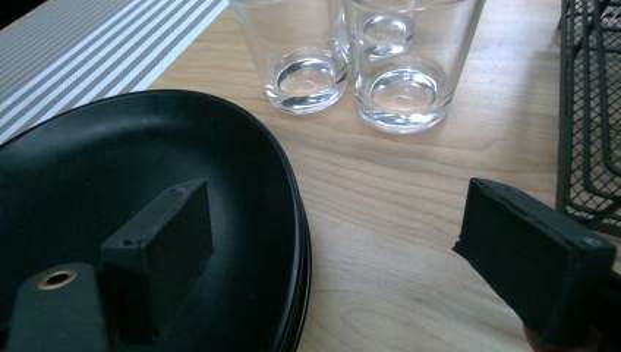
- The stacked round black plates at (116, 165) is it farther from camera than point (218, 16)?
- no
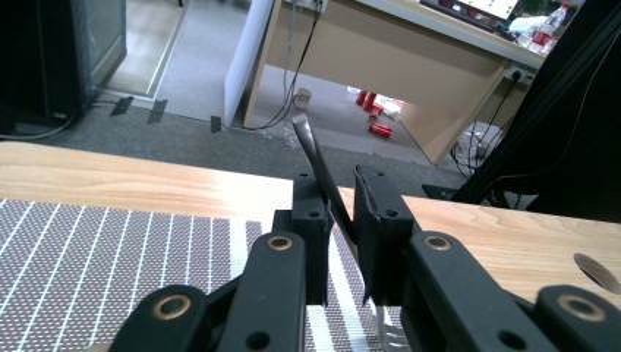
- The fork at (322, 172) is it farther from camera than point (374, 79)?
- no
